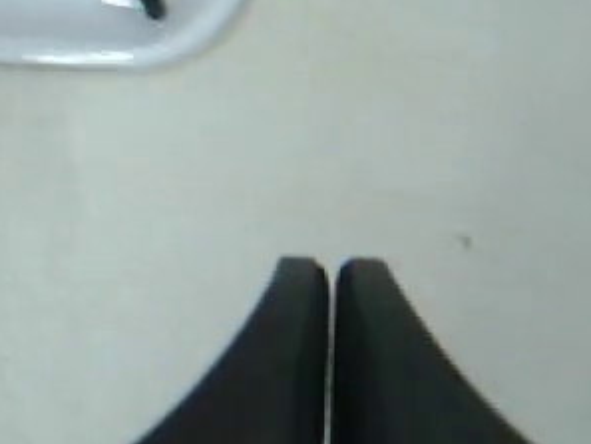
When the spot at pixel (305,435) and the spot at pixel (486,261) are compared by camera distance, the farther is the spot at pixel (486,261).
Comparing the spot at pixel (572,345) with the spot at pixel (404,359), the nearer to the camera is the spot at pixel (404,359).
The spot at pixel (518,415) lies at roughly 29.6 centimeters from the camera.
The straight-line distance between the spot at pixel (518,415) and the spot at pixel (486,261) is 4.4 centimeters.
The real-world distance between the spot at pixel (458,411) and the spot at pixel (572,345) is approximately 22.1 centimeters.
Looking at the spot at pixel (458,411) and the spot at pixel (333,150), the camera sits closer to the spot at pixel (458,411).
